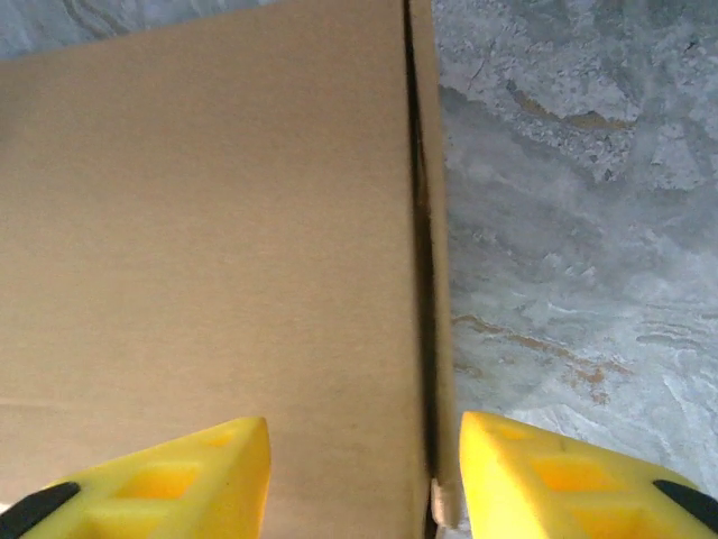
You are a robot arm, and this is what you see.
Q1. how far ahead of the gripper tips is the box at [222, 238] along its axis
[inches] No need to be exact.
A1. Roughly 3 inches

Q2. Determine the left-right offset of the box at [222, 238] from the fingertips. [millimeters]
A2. Left by 52 millimeters

